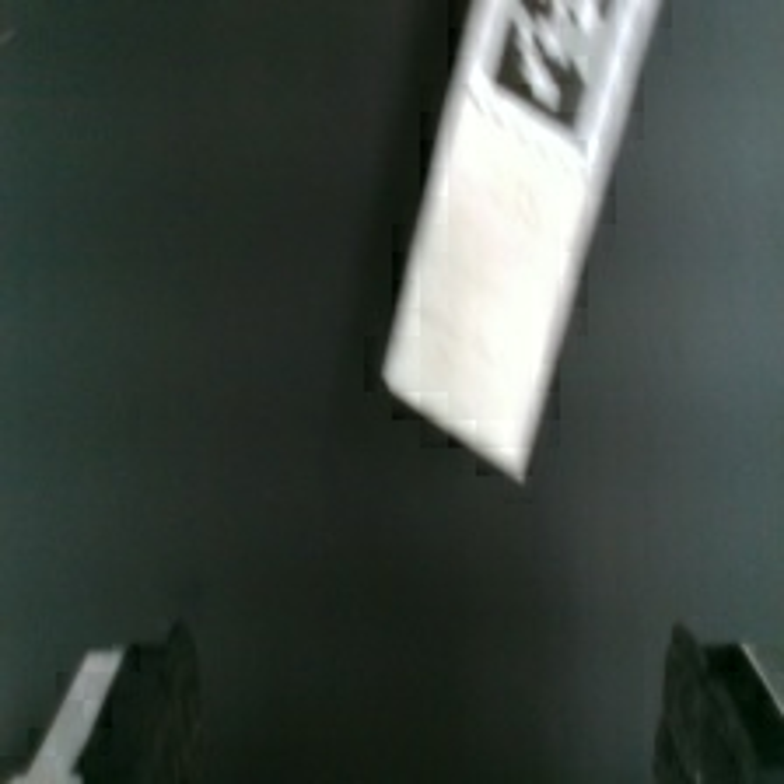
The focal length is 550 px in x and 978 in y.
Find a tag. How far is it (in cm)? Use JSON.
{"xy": [540, 92], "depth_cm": 11.1}
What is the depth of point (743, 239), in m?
0.138
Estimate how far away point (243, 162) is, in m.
0.144
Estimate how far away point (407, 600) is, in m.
0.149
